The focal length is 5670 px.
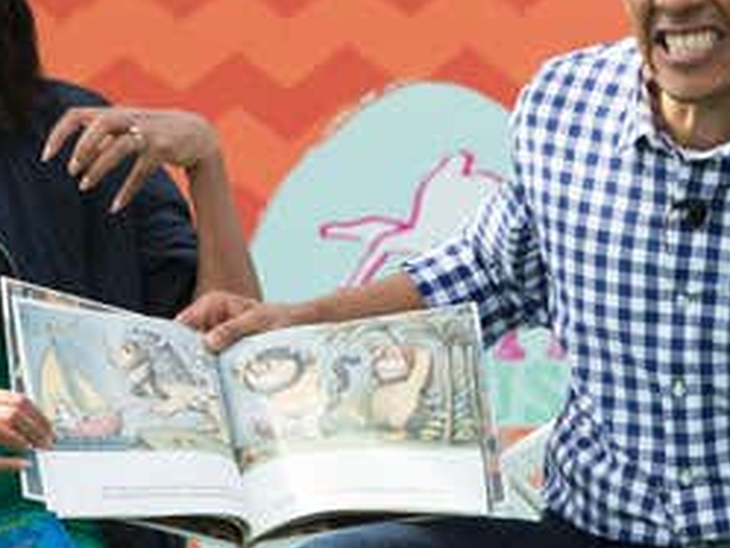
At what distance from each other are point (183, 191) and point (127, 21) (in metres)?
0.90

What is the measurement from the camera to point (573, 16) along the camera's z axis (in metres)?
9.97

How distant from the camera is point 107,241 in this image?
324 inches

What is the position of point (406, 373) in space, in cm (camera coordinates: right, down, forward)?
(6, 14, 771)

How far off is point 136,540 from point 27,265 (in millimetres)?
419

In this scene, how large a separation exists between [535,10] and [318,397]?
2.44 m

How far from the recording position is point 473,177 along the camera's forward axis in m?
9.80

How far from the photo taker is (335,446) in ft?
24.5

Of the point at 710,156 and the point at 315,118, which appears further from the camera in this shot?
the point at 315,118

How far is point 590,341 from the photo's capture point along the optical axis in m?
7.98

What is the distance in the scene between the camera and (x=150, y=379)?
24.6 ft

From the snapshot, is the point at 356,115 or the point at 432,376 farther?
the point at 356,115

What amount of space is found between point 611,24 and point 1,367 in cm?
219

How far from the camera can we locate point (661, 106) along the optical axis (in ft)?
26.1

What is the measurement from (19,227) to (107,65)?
6.87 ft

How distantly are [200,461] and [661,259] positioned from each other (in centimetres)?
87

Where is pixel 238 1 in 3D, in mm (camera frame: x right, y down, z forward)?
(-226, -488, 10151)

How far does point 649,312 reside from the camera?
25.8ft

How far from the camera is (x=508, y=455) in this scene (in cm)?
898

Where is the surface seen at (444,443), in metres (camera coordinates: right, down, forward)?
(0.11, 0.23, 7.57)

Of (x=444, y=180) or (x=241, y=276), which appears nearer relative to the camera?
(x=241, y=276)
